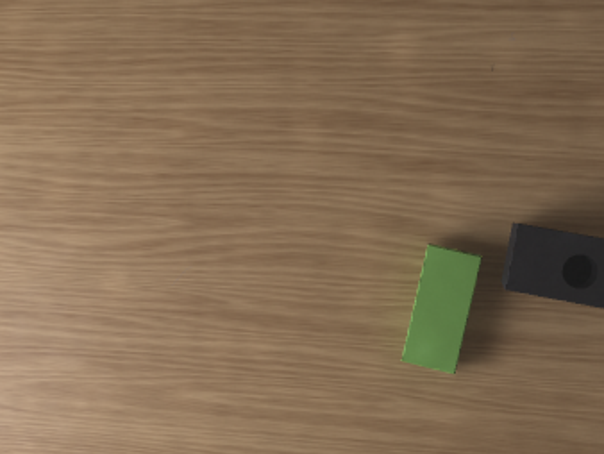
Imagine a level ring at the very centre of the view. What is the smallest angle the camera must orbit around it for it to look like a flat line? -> 77°
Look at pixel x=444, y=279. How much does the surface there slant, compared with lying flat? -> 0°
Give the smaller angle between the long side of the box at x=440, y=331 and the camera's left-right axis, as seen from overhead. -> 78°
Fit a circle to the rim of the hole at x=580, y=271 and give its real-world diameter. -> 2.0 cm
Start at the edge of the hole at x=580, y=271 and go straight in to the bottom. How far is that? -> 2.3 cm
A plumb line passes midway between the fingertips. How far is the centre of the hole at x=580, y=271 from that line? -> 8.7 cm
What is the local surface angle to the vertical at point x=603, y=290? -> 89°
